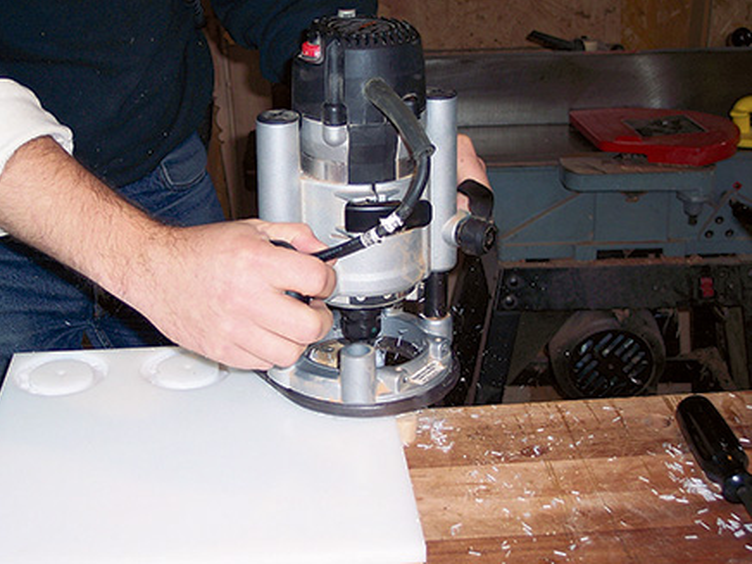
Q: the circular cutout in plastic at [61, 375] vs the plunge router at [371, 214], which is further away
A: The circular cutout in plastic is further away.
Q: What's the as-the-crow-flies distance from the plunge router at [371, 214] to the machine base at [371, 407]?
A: It comes to 16.3cm.
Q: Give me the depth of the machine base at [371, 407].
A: Somewhere near 102.2cm.
